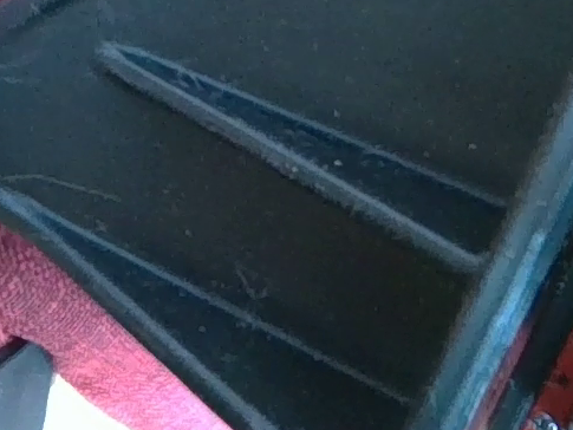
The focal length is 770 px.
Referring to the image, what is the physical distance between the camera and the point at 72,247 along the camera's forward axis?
8.7 centimetres

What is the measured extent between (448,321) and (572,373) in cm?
1.3

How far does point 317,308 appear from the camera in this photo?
7.8 cm

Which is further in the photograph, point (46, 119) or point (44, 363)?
point (44, 363)

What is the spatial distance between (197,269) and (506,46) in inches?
1.52

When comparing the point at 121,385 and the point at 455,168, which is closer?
the point at 455,168

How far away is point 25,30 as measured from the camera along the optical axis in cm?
8.6

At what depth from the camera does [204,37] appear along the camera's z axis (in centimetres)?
7.8

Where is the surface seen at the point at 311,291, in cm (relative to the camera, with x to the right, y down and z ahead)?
(0.2, 0.8, 7.8)

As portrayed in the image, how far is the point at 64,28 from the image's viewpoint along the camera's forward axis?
8.4cm

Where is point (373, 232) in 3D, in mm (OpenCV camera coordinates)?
(8, 2, 73)

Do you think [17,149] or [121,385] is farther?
[121,385]

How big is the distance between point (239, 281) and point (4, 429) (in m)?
0.052

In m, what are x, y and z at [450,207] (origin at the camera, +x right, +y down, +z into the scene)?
(0.014, -0.001, 0.068)

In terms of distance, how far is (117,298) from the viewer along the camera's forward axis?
3.25 inches

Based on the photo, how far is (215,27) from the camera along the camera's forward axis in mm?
77

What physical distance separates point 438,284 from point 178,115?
0.103 feet

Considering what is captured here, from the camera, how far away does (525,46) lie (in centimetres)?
6.6

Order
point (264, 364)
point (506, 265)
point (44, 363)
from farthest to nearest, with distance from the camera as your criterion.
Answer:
point (44, 363) → point (264, 364) → point (506, 265)

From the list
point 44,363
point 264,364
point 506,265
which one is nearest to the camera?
point 506,265

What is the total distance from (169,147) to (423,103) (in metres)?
0.027

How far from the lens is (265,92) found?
0.251 feet
